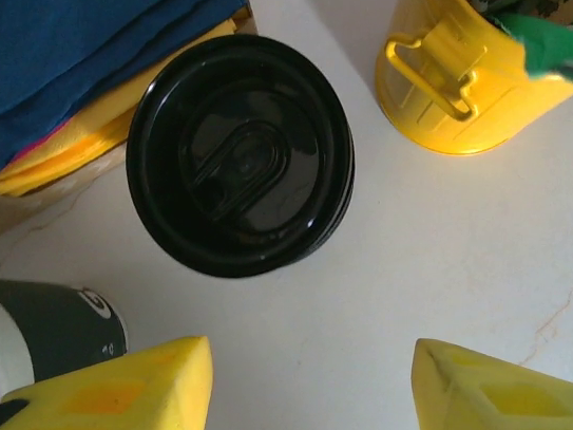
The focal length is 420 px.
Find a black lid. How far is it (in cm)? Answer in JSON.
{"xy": [240, 152], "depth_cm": 17.1}
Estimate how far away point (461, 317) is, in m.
0.221
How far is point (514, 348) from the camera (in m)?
0.218
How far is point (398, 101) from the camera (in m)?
0.210
